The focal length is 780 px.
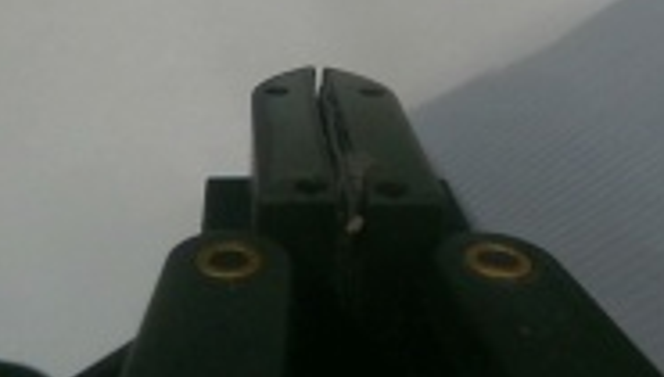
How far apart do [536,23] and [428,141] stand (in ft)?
0.131

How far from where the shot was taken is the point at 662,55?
0.165 metres

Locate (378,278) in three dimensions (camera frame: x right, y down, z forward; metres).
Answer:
(0.004, 0.009, 0.083)

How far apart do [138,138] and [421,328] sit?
0.092 m

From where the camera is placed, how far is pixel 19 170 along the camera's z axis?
15.4 centimetres

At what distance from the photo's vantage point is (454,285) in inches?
2.89

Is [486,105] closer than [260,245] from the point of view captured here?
No

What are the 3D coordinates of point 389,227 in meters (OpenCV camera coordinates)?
(0.006, 0.004, 0.081)

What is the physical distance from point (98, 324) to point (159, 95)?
49 mm

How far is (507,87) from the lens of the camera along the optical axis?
162 mm

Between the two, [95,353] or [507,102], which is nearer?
[95,353]

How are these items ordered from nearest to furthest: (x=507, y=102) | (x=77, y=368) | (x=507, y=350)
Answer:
(x=507, y=350) → (x=77, y=368) → (x=507, y=102)

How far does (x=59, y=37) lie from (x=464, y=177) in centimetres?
9.3

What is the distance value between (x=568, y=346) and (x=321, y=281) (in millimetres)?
27

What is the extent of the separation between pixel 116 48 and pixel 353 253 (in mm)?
105

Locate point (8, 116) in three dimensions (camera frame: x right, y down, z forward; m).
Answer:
(-0.069, -0.015, 0.159)

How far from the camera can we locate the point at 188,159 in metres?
0.155

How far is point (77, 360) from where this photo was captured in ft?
0.449

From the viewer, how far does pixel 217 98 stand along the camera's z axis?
0.161 meters

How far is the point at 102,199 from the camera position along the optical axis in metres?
0.151

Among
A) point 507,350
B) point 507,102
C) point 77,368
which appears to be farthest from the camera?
point 507,102

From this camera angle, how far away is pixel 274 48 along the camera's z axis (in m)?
0.167

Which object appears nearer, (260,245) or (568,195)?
(260,245)
